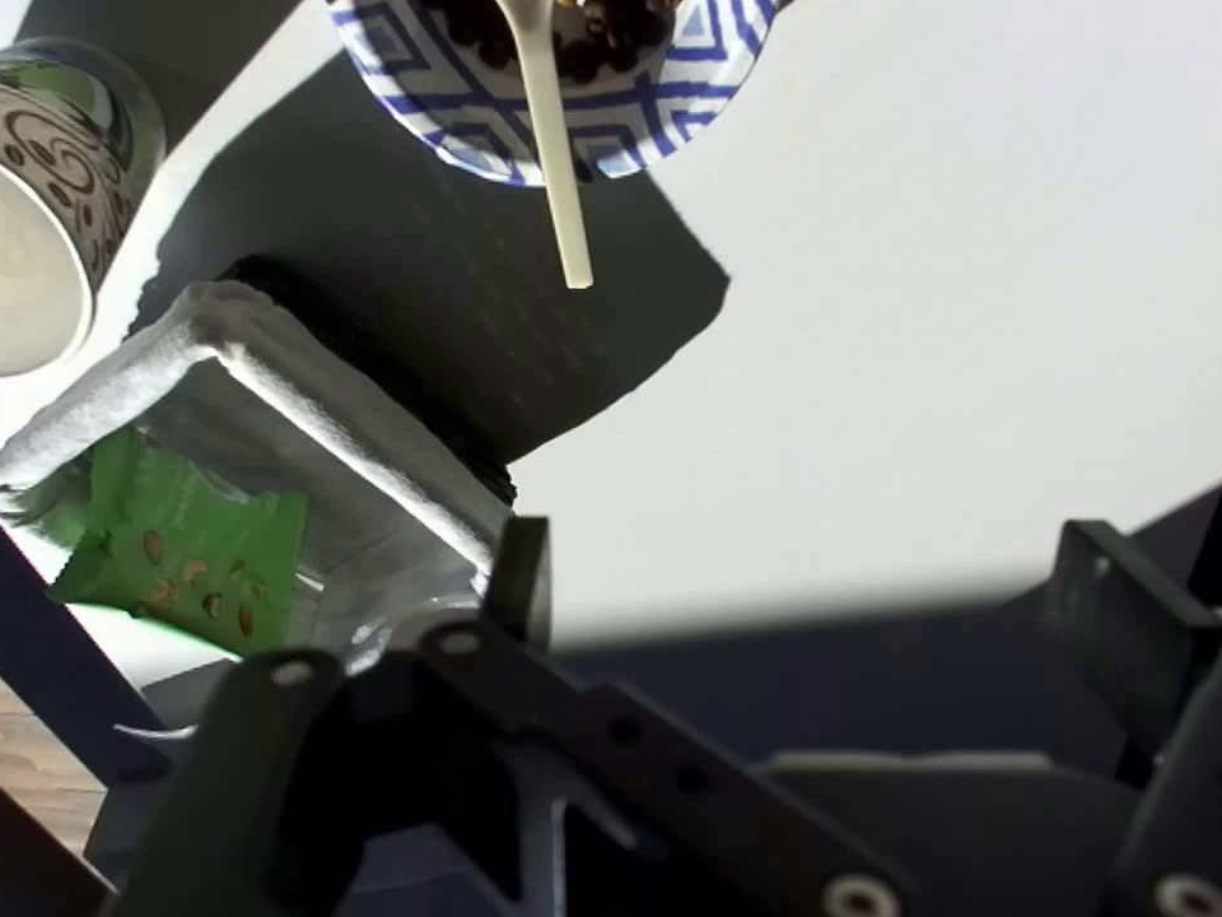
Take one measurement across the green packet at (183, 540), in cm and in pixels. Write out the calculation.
Physical size ~ 9.7 cm
Endpoints: (88, 513), (296, 573)
Size in pixels = sqrt((296 - 88)**2 + (573 - 513)**2) = 216 px
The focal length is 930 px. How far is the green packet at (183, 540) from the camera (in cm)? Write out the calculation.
Distance from the camera = focal length * physical size / size in pixels = 930 * 9.7 / 216 = 41.8 cm
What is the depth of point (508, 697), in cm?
10.3
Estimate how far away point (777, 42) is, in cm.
34.6
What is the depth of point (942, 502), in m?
0.500
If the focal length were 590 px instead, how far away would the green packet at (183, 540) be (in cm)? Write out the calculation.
Distance from the camera = focal length * physical size / size in pixels = 590 * 9.7 / 216 = 26.5 cm
